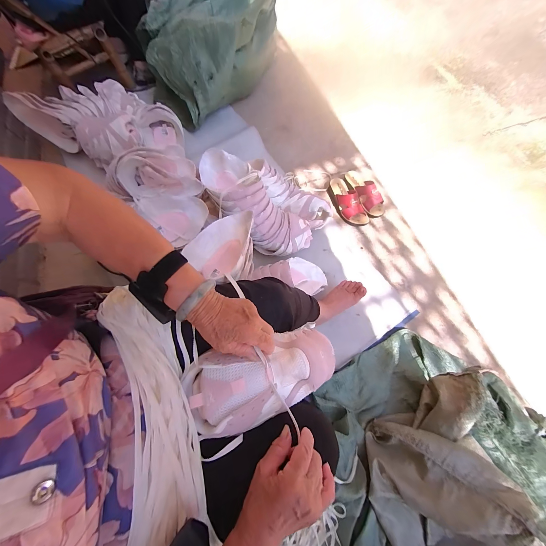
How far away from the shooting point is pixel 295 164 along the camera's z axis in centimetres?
100.4

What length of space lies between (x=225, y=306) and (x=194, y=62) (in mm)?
1086

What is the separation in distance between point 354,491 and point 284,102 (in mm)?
1435

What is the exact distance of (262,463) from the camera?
0.284 m

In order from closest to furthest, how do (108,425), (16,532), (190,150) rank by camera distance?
1. (16,532)
2. (108,425)
3. (190,150)

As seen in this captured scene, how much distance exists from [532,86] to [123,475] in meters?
2.279

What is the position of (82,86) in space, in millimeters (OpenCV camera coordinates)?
(-772, -755, 933)

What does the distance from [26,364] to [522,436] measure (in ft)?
3.467

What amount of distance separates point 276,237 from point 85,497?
2.108 ft

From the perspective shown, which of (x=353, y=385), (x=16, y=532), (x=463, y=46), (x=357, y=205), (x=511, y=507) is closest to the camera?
(x=16, y=532)

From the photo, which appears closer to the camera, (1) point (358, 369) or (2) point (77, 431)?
(2) point (77, 431)

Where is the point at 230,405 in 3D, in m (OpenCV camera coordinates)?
(-0.057, 0.176, 0.308)

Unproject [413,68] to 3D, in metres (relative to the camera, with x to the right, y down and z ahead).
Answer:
(0.774, -1.128, 1.274)

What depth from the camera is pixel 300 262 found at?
781mm

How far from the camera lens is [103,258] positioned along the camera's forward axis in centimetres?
25.7

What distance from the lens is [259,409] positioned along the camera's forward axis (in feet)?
1.042

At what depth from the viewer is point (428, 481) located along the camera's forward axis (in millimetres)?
527

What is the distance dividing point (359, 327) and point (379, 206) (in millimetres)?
481

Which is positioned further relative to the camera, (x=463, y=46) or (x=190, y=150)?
(x=463, y=46)

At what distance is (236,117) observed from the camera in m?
1.072

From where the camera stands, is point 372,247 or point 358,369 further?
point 372,247

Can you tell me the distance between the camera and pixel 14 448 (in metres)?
0.160

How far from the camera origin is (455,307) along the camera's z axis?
79.4 cm
